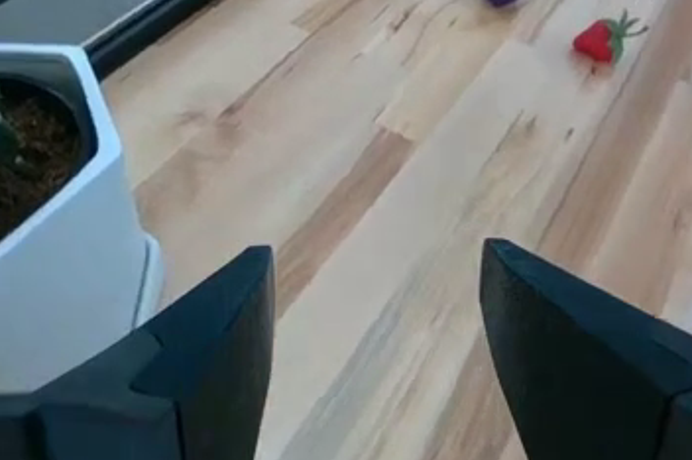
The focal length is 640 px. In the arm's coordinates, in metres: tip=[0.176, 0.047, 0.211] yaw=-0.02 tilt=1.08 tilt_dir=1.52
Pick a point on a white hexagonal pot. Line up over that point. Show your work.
White hexagonal pot: pixel (0, 323)
Where the gripper would land: below the image
Offset right in the image: about -0.121 m
Offset up in the image: about 0.052 m
Image right, in the arm's axes = (cos(yaw), sin(yaw)) = (cos(-0.02), sin(-0.02)) = (1.000, -0.020)
Image up, in the arm's axes = (-sin(yaw), cos(yaw)) = (0.020, 1.000)
Move = offset right * image right + offset up * image up = -0.121 * (1.000, -0.020) + 0.052 * (0.020, 1.000) = (-0.120, 0.054) m
New position = tip + move = (0.176, 0.047) + (-0.120, 0.054) = (0.056, 0.101) m
Distance to move = sqrt((-0.120)^2 + 0.054^2) = 0.132 m
Lined up before moving (within 0.02 m)? 0.132 >= 0.02, so no
